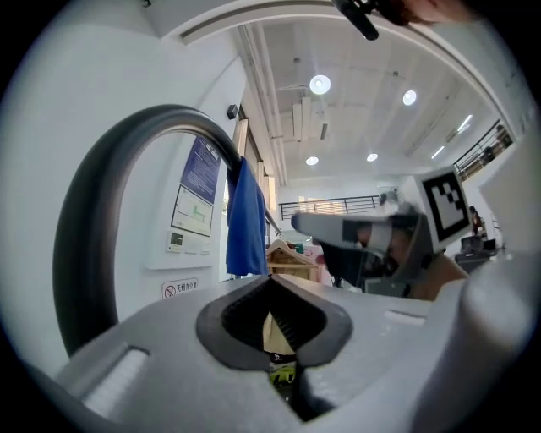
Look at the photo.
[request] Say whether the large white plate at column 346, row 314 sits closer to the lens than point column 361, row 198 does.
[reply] no large white plate in view
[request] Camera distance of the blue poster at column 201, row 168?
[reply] 0.69 m
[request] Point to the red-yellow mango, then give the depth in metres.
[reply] red-yellow mango not found
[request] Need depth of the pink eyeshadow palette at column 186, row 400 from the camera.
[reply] not in the image
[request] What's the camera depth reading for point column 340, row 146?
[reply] 4.13 m
